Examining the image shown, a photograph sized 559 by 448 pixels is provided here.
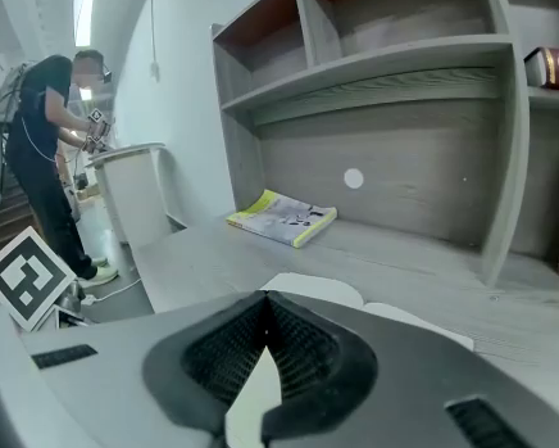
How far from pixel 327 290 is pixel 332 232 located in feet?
0.607

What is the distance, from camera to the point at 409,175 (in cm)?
35.2

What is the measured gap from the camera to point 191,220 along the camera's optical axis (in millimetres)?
1305

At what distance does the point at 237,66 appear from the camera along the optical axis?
45.6 centimetres

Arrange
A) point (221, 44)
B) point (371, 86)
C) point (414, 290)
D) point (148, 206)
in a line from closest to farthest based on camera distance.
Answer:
point (414, 290), point (371, 86), point (221, 44), point (148, 206)

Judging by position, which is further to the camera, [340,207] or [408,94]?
[340,207]

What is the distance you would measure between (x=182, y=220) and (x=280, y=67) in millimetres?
1336

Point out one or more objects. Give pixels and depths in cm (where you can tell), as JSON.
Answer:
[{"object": "notebook", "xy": [416, 317], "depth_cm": 21.2}, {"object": "person", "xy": [41, 140]}]

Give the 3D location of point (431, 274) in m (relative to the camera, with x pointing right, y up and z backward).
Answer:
(0.246, -0.088, -0.272)

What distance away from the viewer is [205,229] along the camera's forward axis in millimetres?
531

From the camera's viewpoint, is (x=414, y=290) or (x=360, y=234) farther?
(x=360, y=234)

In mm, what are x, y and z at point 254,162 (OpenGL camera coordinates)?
(-80, 195, -590)

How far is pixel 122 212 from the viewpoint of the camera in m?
0.913

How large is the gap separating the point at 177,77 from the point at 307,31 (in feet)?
3.193

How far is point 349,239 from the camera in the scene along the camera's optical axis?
0.409 m

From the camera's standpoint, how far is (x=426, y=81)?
239 millimetres

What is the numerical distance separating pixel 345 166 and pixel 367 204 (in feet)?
0.352

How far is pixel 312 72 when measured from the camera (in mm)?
265
